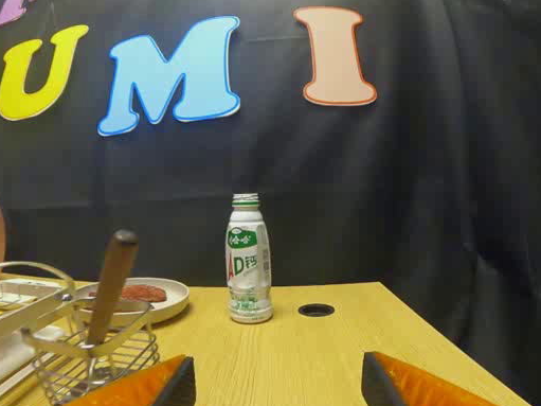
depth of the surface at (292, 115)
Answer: ~67.1 centimeters
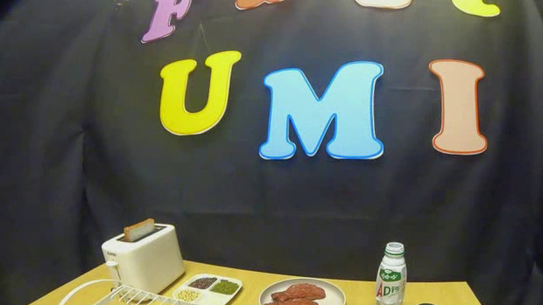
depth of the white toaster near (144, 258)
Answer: ~59.7 centimeters
